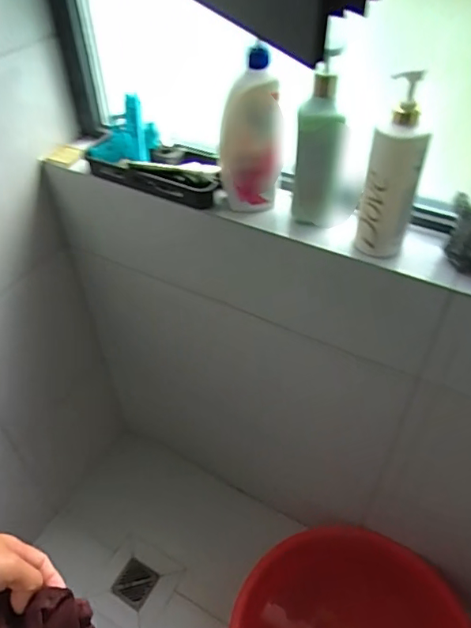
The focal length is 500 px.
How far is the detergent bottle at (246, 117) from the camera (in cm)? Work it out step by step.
Edges: (255, 43), (254, 212)
Real size: about 25.8 cm
Size in the image = sqrt((255 - 254)^2 + (212 - 43)^2) = 169 px
Distance from the camera = focal length * real size / size in the image = 500 * 25.8 / 169 = 76.3 cm
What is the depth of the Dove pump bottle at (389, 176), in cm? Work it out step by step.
Edges: (421, 69), (373, 257)
Real size: about 25.9 cm
Size in the image = sqrt((421 - 373)^2 + (257 - 69)^2) = 194 px
Distance from the camera = focal length * real size / size in the image = 500 * 25.9 / 194 = 66.8 cm
